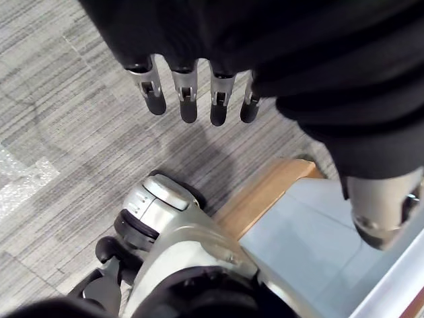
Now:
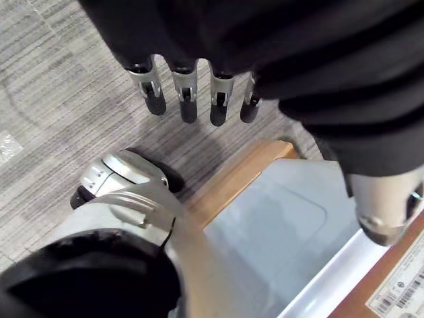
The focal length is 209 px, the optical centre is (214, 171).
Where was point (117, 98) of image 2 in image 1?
[145, 124]
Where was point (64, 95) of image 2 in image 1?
[97, 123]
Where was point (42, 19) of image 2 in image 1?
[78, 56]
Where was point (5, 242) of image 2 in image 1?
[39, 263]
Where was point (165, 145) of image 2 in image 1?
[188, 166]
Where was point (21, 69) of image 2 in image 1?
[59, 101]
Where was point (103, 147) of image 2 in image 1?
[131, 170]
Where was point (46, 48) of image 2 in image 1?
[82, 81]
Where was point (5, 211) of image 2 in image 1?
[40, 232]
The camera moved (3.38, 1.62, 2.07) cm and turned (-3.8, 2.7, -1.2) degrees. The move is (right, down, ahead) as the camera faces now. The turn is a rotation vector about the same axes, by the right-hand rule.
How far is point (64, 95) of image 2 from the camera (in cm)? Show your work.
Match in image 1: (97, 123)
Lens distortion: small
Corrected for the turn = (97, 123) rotated by (3.8, -2.7, 1.2) degrees = (83, 104)
Disparity in x = 83 − 64 = 19 px
Pixels from centre = 83 − 214 = -131 px
Depth = (focal length × move right − pixels from centre × move ahead) / disparity = (209 × 3.38 − (-131) × 2.07) / 19 = (706.42 − (-271.17)) / 19 = 977.59 / 19 = 51.5 cm
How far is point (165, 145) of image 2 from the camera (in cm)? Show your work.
Match in image 1: (188, 166)
Lens distortion: small
Corrected for the turn = (188, 166) rotated by (3.8, -2.7, 1.2) degrees = (178, 151)
Disparity in x = 178 − 165 = 13 px
Pixels from centre = 178 − 214 = -36 px
Depth = (focal length × move right − pixels from centre × move ahead) / disparity = (209 × 3.38 − (-36) × 2.07) / 13 = (706.42 − (-74.52)) / 13 = 780.94 / 13 = 60.1 cm
